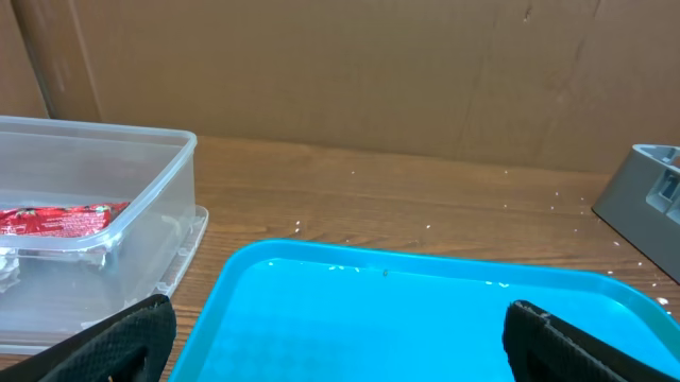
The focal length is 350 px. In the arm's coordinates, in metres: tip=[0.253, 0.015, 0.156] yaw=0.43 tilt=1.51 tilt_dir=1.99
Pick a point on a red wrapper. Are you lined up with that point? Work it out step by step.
Red wrapper: at (60, 222)
Where the gripper would land if lowered vertically: below the picture
Gap right in the picture ~ -0.244 m
Gap up in the picture ~ 0.190 m
Picture right, in the arm's axes = (cos(yaw), sin(yaw)) = (cos(0.43), sin(0.43)) = (0.909, 0.417)
Picture up, in the arm's axes = (-sin(yaw), cos(yaw)) = (-0.417, 0.909)
Move = gap right * picture right + gap up * picture up = -0.244 * (0.909, 0.417) + 0.190 * (-0.417, 0.909) = (-0.301, 0.071) m
Target = tip + move = (0.253, 0.015) + (-0.301, 0.071) = (-0.048, 0.086) m
Length of the move = sqrt((-0.301)**2 + 0.071**2) = 0.309 m
Lined up (within 0.02 m)? 0.309 >= 0.02, so no
